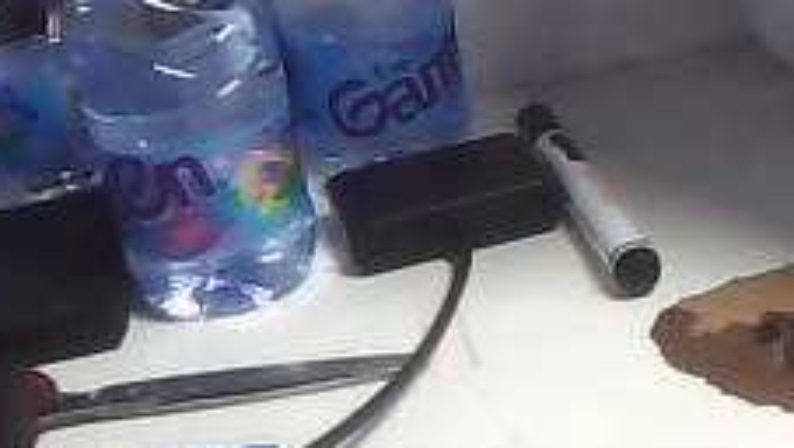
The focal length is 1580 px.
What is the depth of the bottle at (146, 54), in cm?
50.0
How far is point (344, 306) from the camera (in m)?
0.523
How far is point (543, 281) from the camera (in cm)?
51.1
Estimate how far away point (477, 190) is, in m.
0.547
